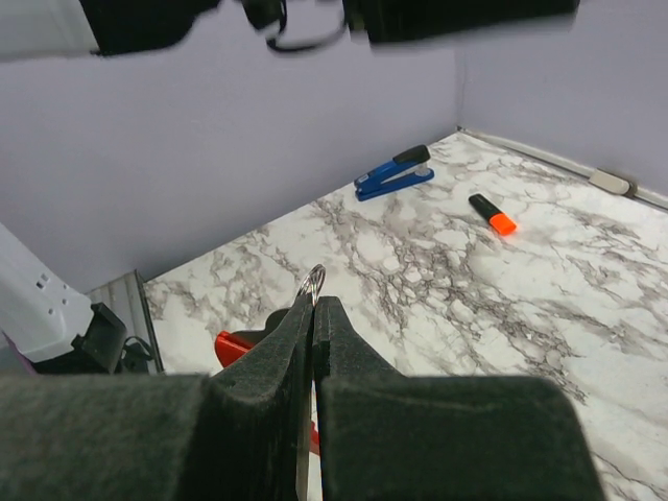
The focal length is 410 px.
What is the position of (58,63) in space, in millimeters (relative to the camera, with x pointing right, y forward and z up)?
(-369, 541, 252)

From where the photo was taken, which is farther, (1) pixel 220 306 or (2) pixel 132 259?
(2) pixel 132 259

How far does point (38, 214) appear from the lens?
0.620m

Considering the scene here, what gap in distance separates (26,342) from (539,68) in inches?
32.19

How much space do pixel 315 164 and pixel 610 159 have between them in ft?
1.664

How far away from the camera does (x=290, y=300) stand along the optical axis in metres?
0.602

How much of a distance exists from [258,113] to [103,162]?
0.257 m

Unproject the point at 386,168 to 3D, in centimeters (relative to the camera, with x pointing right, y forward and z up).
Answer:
(9.1, 73.9, 15.1)

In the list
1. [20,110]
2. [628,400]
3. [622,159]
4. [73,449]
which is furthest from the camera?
[622,159]

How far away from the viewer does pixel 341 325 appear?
0.111 metres

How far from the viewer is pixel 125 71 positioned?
22.92 inches

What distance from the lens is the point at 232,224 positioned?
0.787 metres

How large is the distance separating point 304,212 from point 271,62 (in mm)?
262

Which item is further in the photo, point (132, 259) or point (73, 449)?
point (132, 259)

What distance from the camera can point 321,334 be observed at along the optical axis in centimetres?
10.3

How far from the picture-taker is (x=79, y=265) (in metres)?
0.689

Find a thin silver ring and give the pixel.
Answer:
(314, 280)

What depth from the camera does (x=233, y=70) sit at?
651 millimetres
